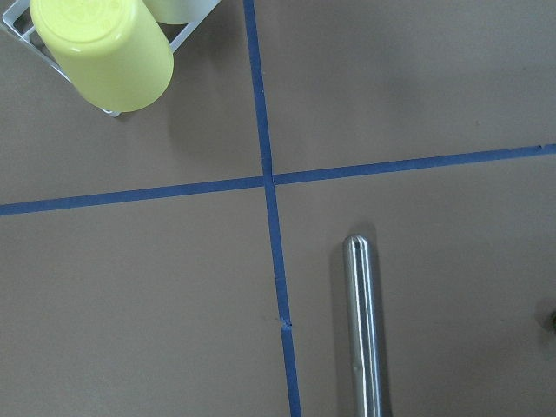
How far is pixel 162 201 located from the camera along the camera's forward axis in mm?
374

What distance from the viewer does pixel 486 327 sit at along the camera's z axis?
384 mm

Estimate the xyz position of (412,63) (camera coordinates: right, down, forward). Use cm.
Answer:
(12.7, -14.0, 38.4)

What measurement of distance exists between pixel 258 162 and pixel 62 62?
18.3 cm

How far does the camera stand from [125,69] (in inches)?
9.67

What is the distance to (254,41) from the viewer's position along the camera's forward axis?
0.379 m

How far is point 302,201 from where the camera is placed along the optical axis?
379 mm

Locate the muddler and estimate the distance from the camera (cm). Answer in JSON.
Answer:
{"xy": [364, 329], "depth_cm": 36.6}

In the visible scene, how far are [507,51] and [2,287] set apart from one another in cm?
52.4

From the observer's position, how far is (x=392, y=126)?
15.08 inches

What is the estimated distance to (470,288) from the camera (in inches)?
15.12

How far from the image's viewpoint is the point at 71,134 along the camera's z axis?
37.1cm

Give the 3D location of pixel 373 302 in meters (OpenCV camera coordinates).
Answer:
(0.086, 0.084, 0.369)

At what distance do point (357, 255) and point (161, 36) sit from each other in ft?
0.780

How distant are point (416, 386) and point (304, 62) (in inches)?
12.71
